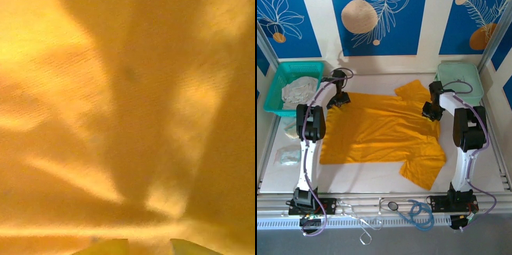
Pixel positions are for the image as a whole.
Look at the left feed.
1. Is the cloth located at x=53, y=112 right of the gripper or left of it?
left
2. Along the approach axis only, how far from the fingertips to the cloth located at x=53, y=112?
18 millimetres
